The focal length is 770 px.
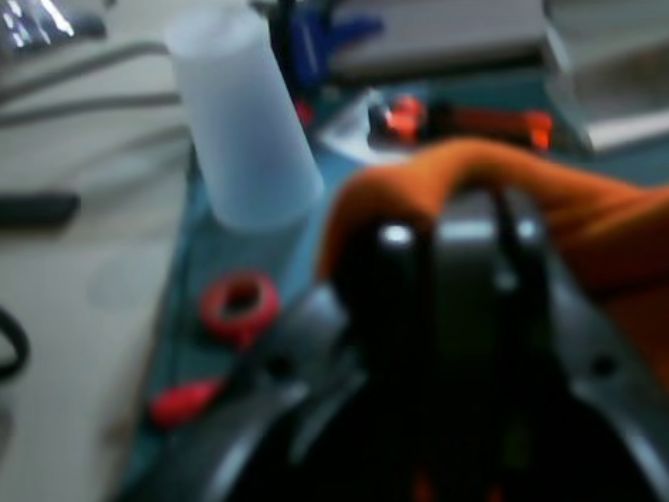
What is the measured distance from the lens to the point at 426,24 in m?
0.688

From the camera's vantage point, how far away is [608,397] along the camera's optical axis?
75mm

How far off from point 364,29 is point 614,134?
0.240m

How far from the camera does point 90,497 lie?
42.7 cm

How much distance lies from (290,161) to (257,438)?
0.478 meters

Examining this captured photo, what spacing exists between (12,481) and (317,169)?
0.281m

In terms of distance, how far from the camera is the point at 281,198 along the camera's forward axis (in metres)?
0.556

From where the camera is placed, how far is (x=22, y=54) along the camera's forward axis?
0.828m

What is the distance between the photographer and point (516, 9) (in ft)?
2.233

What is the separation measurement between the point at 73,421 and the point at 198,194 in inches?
8.09

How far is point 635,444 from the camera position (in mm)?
68

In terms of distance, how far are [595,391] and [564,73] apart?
59.2 centimetres

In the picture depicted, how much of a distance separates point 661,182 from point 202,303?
31.8cm

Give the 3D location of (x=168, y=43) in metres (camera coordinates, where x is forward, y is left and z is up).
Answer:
(0.501, 0.096, 0.124)

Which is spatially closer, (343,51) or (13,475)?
(13,475)

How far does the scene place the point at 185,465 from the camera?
2.90 inches

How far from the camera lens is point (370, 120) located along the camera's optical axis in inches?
24.44

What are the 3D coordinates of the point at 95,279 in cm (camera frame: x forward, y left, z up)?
(55.9, 15.8, -2.1)

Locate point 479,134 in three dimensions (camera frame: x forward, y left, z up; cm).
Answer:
(57.3, -10.9, 8.6)
